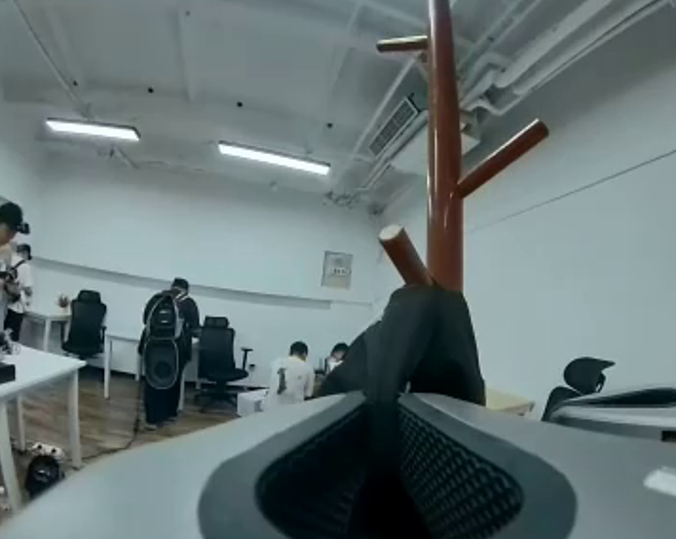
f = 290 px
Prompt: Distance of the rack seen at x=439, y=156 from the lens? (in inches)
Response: The depth of the rack seen at x=439, y=156 is 9.1 inches.

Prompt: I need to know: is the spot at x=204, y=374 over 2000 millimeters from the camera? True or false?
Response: True.

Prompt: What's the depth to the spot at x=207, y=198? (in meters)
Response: The z-distance from the camera to the spot at x=207, y=198 is 4.121 meters.

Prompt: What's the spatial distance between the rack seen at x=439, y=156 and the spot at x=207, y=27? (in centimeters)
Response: Between the rack seen at x=439, y=156 and the spot at x=207, y=27, the distance is 294.5 centimeters.

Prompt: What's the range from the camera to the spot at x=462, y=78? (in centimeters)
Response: The distance from the camera to the spot at x=462, y=78 is 186.7 centimeters.

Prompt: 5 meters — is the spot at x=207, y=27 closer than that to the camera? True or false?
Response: True.

